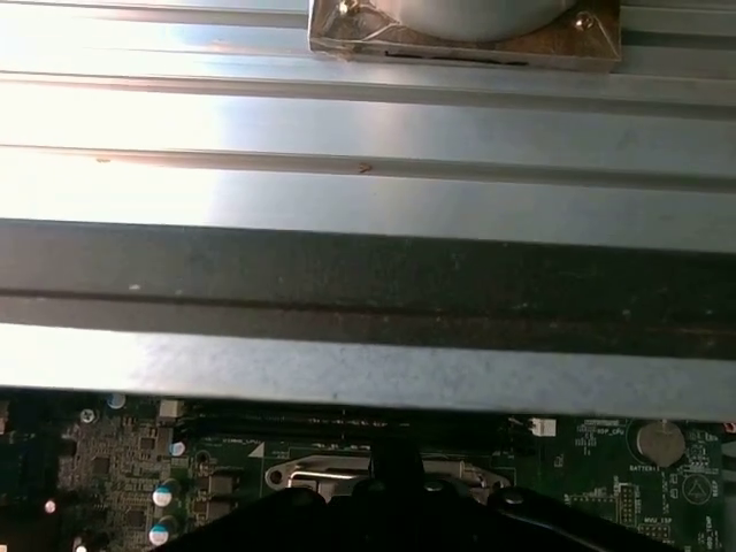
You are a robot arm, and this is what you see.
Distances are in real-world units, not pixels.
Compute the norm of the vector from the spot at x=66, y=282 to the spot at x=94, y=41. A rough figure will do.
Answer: They're about 25 cm apart.
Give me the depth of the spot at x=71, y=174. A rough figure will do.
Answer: The camera is 23 cm from the spot at x=71, y=174.
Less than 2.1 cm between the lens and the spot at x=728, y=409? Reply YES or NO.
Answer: NO
